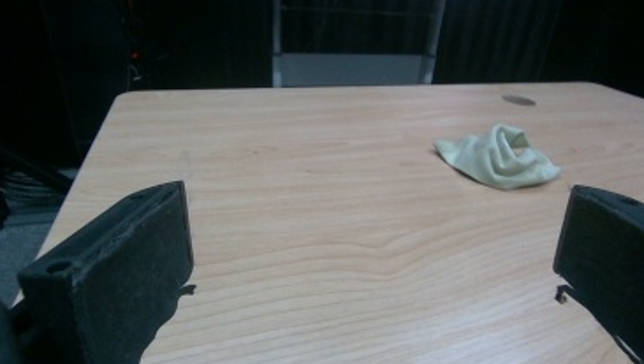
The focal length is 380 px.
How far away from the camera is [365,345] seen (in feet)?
0.601

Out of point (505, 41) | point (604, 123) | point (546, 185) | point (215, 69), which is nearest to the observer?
point (546, 185)

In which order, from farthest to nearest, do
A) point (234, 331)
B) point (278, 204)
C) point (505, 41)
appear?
point (505, 41), point (278, 204), point (234, 331)

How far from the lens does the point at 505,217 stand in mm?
288

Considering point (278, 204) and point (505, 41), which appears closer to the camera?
point (278, 204)

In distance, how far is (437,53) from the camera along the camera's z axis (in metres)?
1.898

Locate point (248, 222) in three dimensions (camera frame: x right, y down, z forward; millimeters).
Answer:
(-50, 28, 267)

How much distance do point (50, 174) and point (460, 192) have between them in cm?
123.1

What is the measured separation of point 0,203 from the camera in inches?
45.47

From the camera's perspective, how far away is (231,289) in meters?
0.212

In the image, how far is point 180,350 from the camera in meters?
0.177

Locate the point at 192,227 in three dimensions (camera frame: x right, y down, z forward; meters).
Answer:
(-0.086, 0.031, 0.259)

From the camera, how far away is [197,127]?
0.409 metres

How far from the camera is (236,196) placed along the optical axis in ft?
0.965

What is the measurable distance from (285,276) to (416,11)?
1811mm

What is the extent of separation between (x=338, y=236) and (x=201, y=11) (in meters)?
1.442

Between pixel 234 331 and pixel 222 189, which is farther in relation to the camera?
pixel 222 189

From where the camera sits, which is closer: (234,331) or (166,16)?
(234,331)

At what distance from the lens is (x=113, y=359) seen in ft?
0.207

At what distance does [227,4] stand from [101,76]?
523 mm

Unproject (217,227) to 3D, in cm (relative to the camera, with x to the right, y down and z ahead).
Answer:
(-7.0, 3.1, 26.0)

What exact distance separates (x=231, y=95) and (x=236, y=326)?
374 mm
